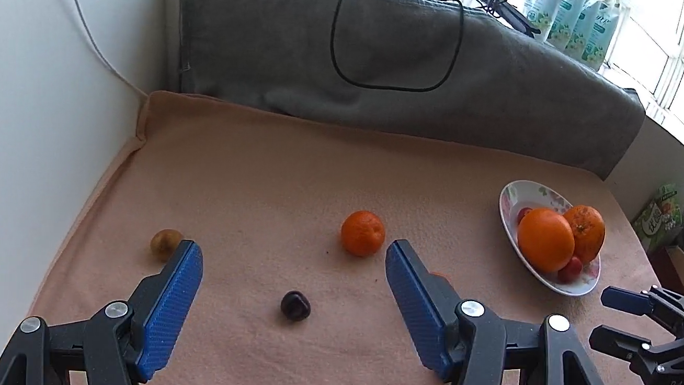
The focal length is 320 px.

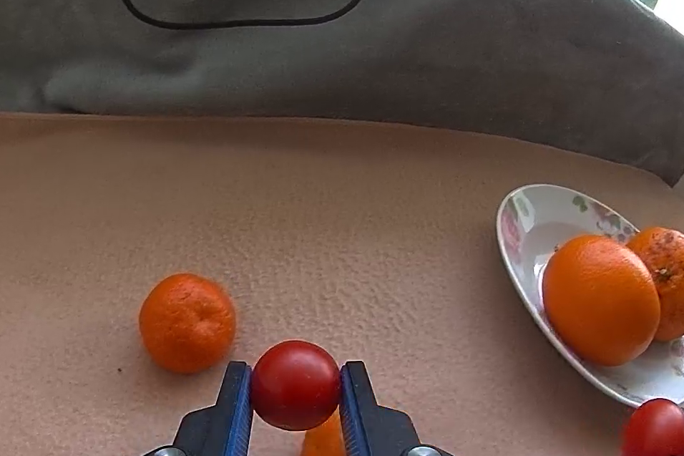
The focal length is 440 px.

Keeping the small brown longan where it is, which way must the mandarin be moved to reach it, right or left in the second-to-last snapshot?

left

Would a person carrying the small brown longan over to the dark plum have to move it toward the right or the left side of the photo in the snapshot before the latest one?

right

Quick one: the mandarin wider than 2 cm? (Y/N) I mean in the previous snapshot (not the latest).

Y

